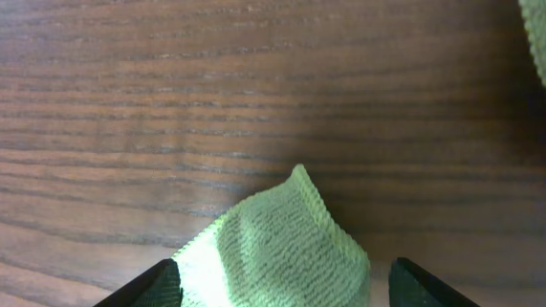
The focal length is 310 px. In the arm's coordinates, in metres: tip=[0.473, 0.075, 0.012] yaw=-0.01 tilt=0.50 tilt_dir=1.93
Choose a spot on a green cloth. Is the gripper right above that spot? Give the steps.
Green cloth: at (273, 264)
Where the gripper would land: (286, 273)
Offset right in the image ≈ -0.004 m
Offset up in the image ≈ 0.003 m
Image right, in the arm's axes = (cos(yaw), sin(yaw)) = (cos(-0.01), sin(-0.01)) = (1.000, -0.010)
Image up, in the arm's axes = (-sin(yaw), cos(yaw)) = (0.010, 1.000)
Move = offset right * image right + offset up * image up = -0.004 * (1.000, -0.010) + 0.003 * (0.010, 1.000) = (-0.004, 0.003) m
Target = tip + move = (0.473, 0.075) + (-0.004, 0.003) = (0.469, 0.078) m
Length of the move = sqrt((-0.004)^2 + 0.003^2) = 0.005 m
Lined up (within 0.02 m)? 0.005 < 0.02, so yes
